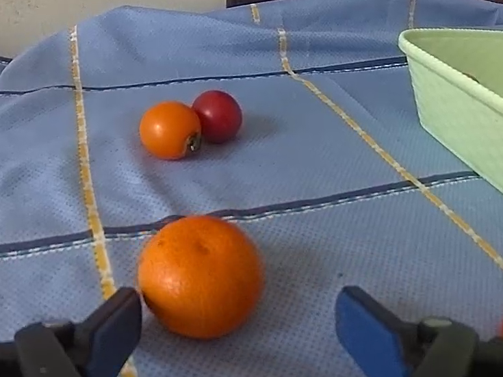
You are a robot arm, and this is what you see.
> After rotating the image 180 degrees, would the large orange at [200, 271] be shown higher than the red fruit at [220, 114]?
yes
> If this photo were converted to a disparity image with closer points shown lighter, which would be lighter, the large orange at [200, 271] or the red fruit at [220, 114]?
the large orange
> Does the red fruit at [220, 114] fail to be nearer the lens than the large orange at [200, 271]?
yes
